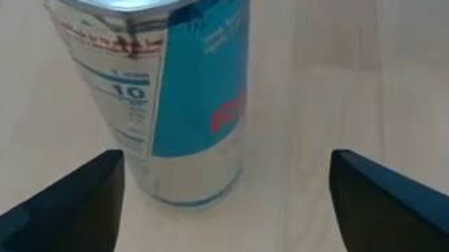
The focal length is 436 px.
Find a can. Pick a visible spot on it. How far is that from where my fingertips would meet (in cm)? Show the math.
Where the fingertips would meet: at (225, 167), depth ≈ 11.0 cm
Can: at (148, 34), depth ≈ 9.9 cm
Forward = object depth - fingertip depth = 9.9 - 11.0 = -1.1 cm
Right of the fingertips ≈ -1.8 cm
Down from the fingertips ≈ -3.2 cm
Straight-line distance = √(forward² + right² + down²) = √((-1.1)² + (-1.8)² + (-3.2)²) = 3.8 cm
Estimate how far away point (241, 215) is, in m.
0.196
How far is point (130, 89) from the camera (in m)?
0.116
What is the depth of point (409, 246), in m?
0.073
